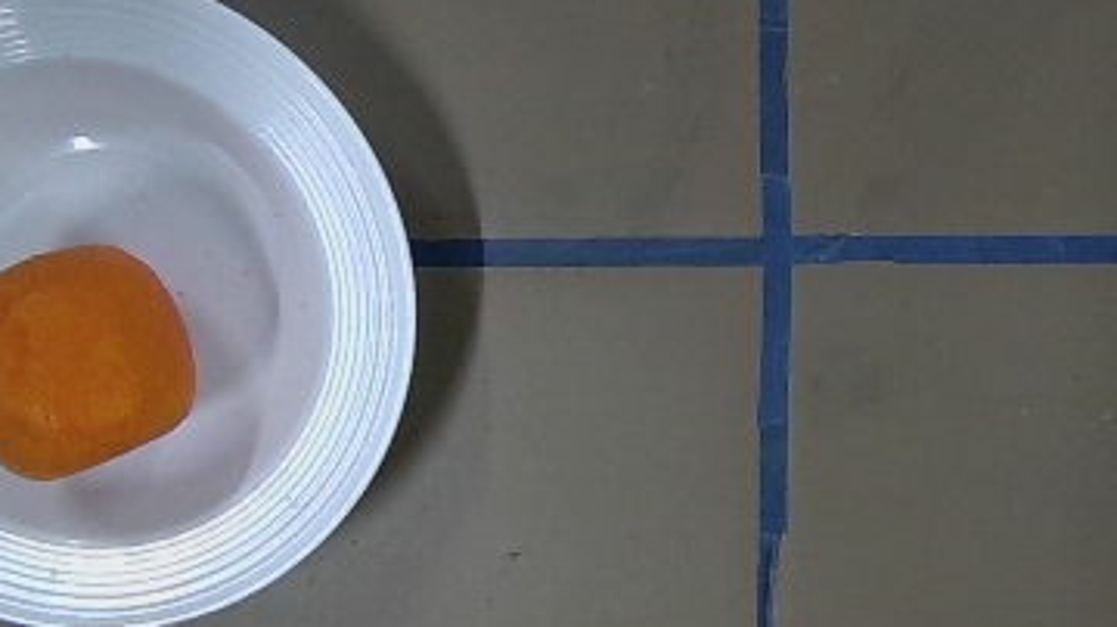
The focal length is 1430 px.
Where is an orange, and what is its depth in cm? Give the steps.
Location: (69, 346)
Edge pixels: (29, 258), (108, 457)
Size in pixels = sqrt((108 - 29)^2 + (457 - 258)^2) = 214 px
Real size ≈ 6.6 cm
Depth = focal length * real size / size in pixels = 1430 * 6.6 / 214 = 44.1 cm
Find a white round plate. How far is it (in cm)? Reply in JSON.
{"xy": [41, 107], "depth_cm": 47.5}
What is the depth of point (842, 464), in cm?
51.0
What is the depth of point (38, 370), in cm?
43.2
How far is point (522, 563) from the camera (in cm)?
51.4
